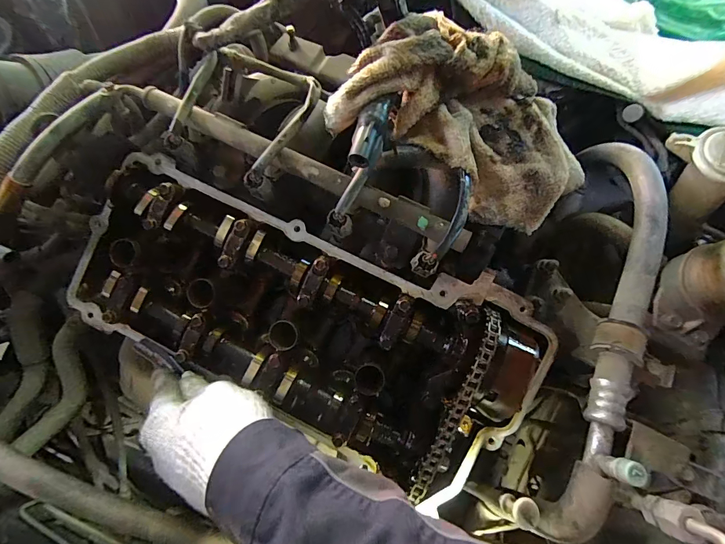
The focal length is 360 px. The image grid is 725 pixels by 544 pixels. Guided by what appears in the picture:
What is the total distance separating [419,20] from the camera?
0.951 feet

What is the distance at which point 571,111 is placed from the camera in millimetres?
501

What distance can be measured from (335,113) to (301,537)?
0.294 meters

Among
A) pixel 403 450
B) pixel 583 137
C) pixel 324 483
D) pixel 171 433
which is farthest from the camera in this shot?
pixel 583 137

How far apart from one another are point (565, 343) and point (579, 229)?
220 mm

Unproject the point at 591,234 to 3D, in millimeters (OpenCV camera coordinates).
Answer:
(318, -52, 505)

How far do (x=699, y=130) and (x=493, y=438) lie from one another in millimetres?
408

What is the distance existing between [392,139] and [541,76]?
27.1 centimetres

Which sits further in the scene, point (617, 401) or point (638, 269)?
point (638, 269)

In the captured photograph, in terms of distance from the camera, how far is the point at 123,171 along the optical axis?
357 mm

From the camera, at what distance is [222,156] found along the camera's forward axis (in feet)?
1.173

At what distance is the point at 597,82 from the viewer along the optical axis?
424mm

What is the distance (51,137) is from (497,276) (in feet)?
1.330

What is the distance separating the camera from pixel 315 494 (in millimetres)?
216

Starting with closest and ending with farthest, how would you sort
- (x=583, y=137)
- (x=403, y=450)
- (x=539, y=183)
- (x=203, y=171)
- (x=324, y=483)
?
(x=324, y=483) → (x=539, y=183) → (x=403, y=450) → (x=203, y=171) → (x=583, y=137)

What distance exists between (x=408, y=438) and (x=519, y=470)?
0.236 m

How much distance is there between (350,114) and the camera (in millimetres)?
294

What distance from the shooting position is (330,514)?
0.669 feet

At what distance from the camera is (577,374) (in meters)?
0.395

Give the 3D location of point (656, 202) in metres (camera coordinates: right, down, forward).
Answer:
(0.260, -0.062, 0.321)

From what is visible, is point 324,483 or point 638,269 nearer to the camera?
point 324,483

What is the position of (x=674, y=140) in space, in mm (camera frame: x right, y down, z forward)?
(309, -131, 359)

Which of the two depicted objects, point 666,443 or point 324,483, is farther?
point 666,443
